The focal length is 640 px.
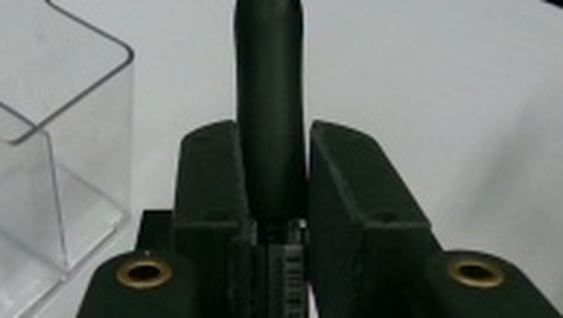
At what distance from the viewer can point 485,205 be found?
31.2 cm

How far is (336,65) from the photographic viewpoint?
0.370m

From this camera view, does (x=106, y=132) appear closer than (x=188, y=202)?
No

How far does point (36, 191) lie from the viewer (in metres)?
0.193

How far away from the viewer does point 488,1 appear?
436 millimetres

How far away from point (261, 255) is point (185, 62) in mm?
269

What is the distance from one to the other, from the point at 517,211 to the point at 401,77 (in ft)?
0.335

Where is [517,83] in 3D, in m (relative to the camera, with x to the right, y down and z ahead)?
(0.135, -0.043, 0.381)

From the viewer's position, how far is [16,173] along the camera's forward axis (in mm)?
179

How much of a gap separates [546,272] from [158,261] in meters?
0.256

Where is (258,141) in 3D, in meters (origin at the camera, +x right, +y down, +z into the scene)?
(-0.004, -0.003, 0.099)

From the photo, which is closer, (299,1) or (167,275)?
(167,275)

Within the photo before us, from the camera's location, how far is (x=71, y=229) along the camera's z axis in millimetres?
227

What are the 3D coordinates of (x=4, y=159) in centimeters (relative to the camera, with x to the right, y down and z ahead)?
(-7.7, 0.0, 17.1)

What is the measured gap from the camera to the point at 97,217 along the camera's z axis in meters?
0.243

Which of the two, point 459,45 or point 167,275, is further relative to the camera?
point 459,45

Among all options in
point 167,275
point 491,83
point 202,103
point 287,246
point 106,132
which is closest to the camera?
point 167,275

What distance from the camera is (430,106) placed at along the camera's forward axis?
357 millimetres

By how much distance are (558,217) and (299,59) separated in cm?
25.3

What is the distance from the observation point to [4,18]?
22.4cm

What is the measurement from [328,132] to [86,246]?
170 mm

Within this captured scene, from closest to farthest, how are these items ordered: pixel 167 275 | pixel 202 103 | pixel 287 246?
pixel 167 275 → pixel 287 246 → pixel 202 103

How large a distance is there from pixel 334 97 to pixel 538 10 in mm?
176
